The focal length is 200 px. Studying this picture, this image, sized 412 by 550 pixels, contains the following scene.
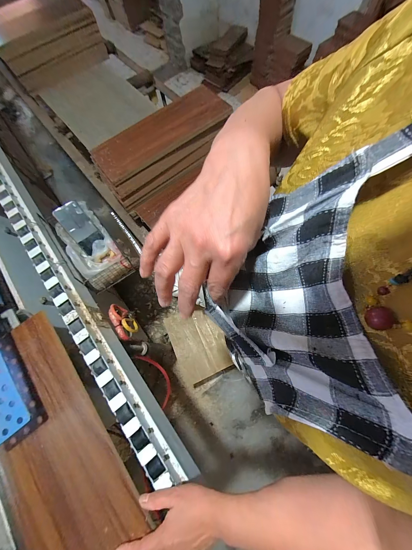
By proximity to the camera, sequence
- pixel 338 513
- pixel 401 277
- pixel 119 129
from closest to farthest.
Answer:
pixel 401 277, pixel 338 513, pixel 119 129

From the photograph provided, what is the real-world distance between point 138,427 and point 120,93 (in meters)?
1.40

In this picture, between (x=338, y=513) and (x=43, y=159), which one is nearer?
(x=338, y=513)

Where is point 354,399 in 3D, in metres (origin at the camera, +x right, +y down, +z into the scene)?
(0.096, 0.080, 0.132)

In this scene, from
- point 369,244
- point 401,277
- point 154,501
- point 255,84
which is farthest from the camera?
point 255,84

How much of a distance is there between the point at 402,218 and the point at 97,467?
52.1 centimetres

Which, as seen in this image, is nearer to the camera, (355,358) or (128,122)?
(355,358)

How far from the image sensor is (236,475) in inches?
40.29

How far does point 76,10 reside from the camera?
0.87 meters

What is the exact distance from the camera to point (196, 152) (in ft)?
2.43

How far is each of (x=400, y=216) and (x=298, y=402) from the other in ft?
0.52

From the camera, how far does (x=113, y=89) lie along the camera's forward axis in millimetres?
1014

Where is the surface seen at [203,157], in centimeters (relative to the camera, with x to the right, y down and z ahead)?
(-0.9, -45.1, 78.0)

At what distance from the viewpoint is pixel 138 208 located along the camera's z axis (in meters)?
0.73

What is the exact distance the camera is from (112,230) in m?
1.56

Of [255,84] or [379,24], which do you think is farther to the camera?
[255,84]

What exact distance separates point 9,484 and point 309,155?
63.4 centimetres

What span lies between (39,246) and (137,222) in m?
0.39

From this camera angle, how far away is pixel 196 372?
38.40 inches

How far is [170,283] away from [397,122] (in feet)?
0.68

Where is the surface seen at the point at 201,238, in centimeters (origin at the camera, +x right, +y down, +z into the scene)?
(-0.4, -2.8, 15.6)

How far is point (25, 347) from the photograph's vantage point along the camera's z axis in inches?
16.11

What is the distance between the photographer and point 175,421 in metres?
1.12
